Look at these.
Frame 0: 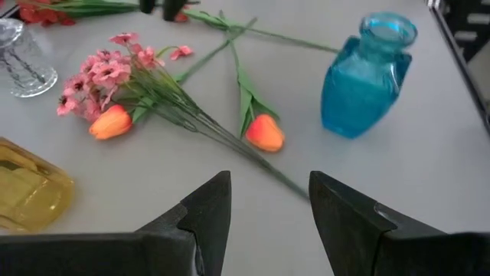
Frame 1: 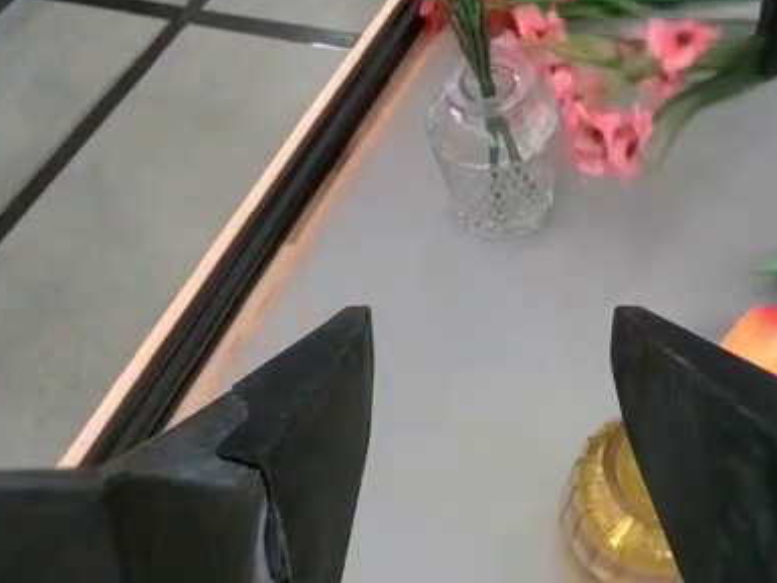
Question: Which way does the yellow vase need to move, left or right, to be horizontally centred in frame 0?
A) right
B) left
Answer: A

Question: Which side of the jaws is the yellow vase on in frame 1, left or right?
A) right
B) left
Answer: A

